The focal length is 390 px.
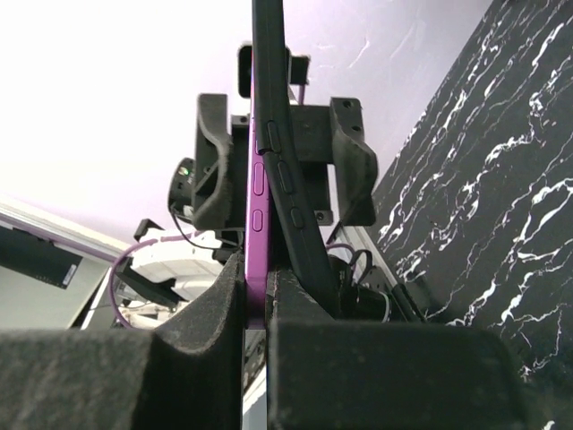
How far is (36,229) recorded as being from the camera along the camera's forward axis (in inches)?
29.04

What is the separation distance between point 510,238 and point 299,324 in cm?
43.1

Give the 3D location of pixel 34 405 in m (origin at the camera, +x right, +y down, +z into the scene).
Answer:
(-0.019, 0.015, 0.029)

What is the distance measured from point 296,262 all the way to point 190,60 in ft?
2.184

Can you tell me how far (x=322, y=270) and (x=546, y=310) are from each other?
1.002 feet

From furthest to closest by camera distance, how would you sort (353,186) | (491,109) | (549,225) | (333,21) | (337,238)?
1. (337,238)
2. (333,21)
3. (491,109)
4. (549,225)
5. (353,186)

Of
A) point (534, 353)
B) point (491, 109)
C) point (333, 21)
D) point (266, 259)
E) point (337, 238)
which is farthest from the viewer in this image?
point (337, 238)

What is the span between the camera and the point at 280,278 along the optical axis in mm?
114

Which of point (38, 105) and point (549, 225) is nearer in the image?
point (549, 225)

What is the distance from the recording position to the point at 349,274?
1.638ft

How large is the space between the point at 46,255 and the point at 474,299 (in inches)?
36.15

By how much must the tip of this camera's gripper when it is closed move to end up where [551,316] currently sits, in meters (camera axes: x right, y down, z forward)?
(0.233, 0.066, 0.176)

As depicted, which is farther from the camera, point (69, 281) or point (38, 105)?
point (69, 281)

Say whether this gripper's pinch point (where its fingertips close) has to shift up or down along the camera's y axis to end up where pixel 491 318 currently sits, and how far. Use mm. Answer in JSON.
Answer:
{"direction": "down", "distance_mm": 82}

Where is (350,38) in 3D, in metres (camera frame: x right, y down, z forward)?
(0.114, -0.315, 0.696)

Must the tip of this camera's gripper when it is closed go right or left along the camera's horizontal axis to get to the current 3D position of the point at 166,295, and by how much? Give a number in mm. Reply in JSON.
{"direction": "left", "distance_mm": 167}

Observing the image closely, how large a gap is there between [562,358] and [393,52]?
57.4 cm

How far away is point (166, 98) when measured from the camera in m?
0.713

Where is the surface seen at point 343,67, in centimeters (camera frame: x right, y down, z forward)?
(10.4, -27.0, 71.3)

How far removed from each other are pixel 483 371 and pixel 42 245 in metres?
1.058

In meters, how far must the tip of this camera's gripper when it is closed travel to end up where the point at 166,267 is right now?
0.396

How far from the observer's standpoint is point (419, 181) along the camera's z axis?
61.5 cm

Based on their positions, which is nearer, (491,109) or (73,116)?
(491,109)

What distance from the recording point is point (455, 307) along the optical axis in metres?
0.430

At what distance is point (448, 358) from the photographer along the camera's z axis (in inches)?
1.27

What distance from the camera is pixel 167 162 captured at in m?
0.754

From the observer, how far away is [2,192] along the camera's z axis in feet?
2.486
